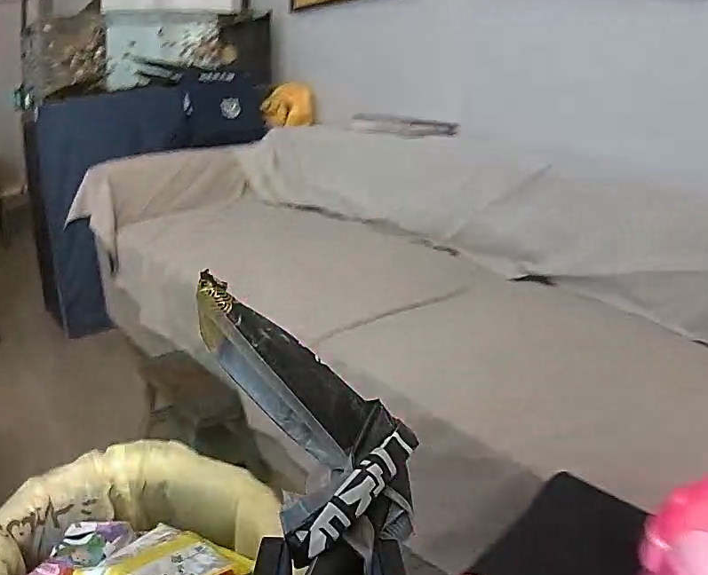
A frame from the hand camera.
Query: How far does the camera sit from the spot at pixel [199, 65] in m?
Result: Around 2.13 m.
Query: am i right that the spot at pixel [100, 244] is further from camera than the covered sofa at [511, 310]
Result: yes
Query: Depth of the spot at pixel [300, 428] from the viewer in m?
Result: The camera is 0.13 m from the spot at pixel [300, 428].
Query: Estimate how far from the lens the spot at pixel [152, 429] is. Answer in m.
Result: It's roughly 1.24 m from the lens.
